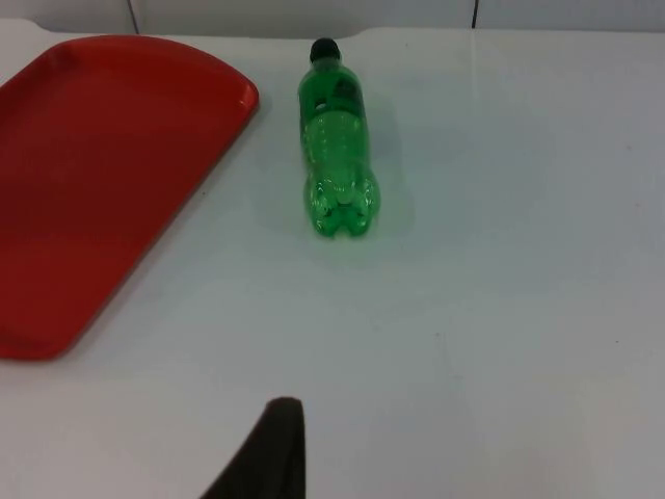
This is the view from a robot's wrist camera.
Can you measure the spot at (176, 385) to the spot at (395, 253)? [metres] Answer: ~0.193 metres.
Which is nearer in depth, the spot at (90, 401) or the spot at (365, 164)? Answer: The spot at (90, 401).
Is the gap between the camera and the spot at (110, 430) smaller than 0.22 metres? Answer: No.
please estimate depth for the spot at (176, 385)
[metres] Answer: ~0.432 metres.
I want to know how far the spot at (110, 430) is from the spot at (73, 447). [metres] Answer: ~0.024 metres.
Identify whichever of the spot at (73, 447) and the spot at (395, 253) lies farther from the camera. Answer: The spot at (395, 253).
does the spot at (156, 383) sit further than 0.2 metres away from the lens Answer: Yes.
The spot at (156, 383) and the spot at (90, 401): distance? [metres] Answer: ~0.043 metres.
